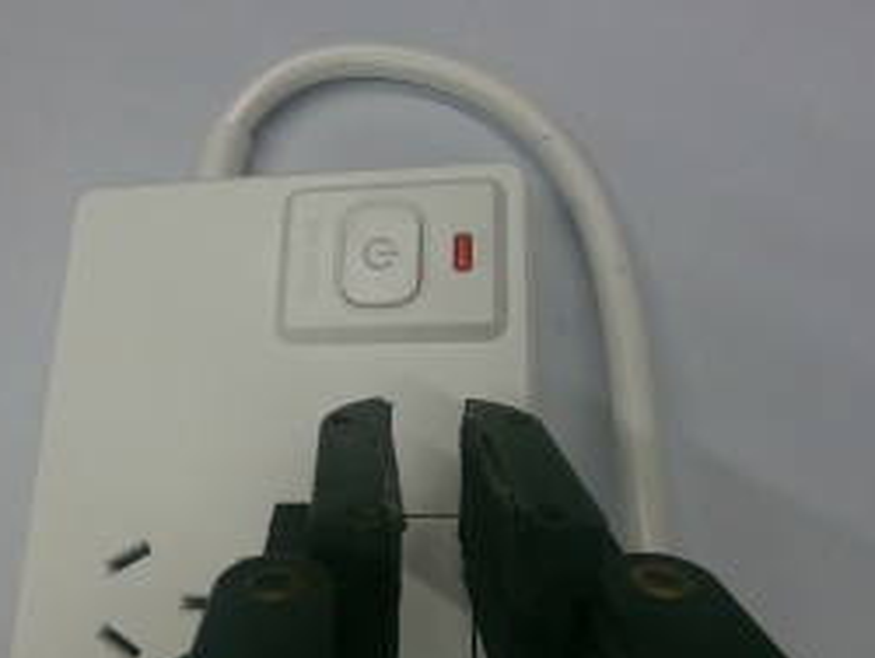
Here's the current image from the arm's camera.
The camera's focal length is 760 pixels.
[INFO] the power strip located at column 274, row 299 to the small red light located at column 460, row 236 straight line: 0.033 m
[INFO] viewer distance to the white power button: 0.131 m
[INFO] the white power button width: 0.013 m
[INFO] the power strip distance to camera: 0.131 m
